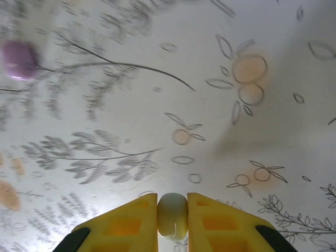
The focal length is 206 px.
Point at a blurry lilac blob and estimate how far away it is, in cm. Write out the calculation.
Location: (18, 59)
Edges: (20, 41), (20, 78)
Apparent size = 78 - 41 = 37 px
Real size ≈ 2.1 cm
Distance = focal length × real size / apparent size = 206 × 2.1 / 37 = 11.7 cm
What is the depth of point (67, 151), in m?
0.133
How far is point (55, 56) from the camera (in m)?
0.115
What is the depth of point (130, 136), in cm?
11.1
